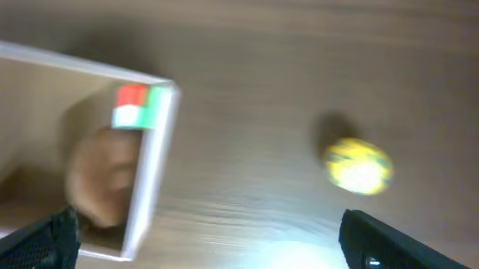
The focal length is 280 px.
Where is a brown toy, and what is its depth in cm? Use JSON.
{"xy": [105, 155], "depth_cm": 31.9}
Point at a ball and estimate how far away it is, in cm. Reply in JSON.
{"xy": [357, 162], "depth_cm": 33.5}
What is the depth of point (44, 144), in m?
0.378
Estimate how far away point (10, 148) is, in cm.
37.5
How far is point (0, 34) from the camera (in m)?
0.377
